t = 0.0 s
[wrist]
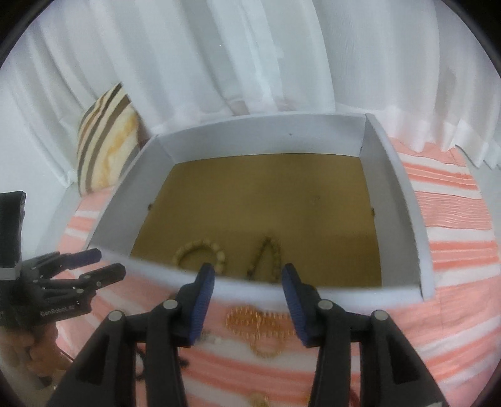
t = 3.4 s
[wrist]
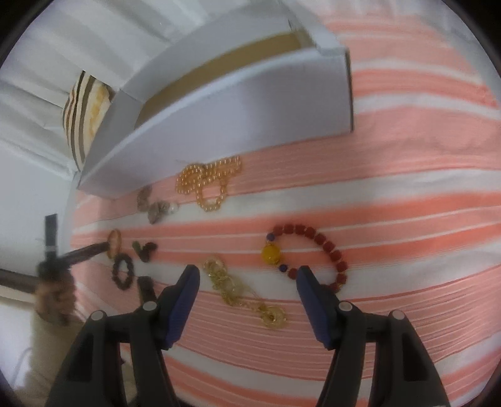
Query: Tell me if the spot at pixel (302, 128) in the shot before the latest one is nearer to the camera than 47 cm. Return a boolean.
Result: True
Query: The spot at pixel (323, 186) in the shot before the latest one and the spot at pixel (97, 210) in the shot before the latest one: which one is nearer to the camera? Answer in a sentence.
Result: Of the spot at pixel (323, 186) in the shot before the latest one and the spot at pixel (97, 210) in the shot before the latest one, nearest the camera position is the spot at pixel (323, 186) in the shot before the latest one.
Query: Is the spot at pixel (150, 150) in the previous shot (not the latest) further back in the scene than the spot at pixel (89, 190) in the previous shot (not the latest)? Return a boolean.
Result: False
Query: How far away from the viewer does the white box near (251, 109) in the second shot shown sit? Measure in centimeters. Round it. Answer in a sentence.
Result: The estimated depth of the white box near (251, 109) in the second shot shown from the camera is 14 cm.
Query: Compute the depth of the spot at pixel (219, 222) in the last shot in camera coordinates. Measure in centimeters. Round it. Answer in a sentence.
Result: The spot at pixel (219, 222) in the last shot is at a depth of 21 cm.
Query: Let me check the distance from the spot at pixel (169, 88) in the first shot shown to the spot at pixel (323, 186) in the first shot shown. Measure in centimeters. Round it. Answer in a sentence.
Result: The straight-line distance between the spot at pixel (169, 88) in the first shot shown and the spot at pixel (323, 186) in the first shot shown is 44 cm.
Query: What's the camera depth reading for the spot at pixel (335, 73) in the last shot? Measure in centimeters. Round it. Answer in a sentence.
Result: The z-distance from the camera to the spot at pixel (335, 73) in the last shot is 10 cm.
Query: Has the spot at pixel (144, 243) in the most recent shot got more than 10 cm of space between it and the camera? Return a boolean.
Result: True
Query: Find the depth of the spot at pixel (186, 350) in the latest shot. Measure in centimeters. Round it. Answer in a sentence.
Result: The spot at pixel (186, 350) in the latest shot has a depth from the camera of 19 cm.
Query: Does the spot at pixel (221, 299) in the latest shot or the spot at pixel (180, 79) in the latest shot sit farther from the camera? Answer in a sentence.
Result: Between the spot at pixel (221, 299) in the latest shot and the spot at pixel (180, 79) in the latest shot, the object deeper in the scene is the spot at pixel (180, 79) in the latest shot.
